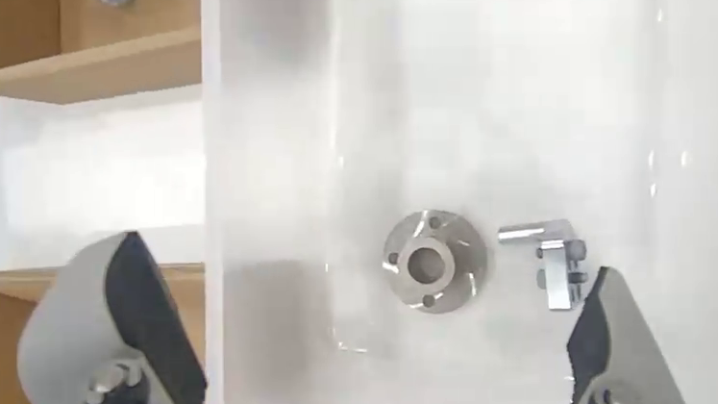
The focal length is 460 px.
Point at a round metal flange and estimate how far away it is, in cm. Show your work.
Pixel: (433, 259)
Opposite edges: (411, 214), (458, 307)
Span in pixels = √((458 - 411)² + (307 - 214)²) = 104 px
Actual span ≈ 5.4 cm
Depth = focal length · actual span / span in pixels = 460 · 5.4 / 104 = 23.9 cm
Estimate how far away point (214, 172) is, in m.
0.19
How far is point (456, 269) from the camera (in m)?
0.23
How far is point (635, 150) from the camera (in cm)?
20.8
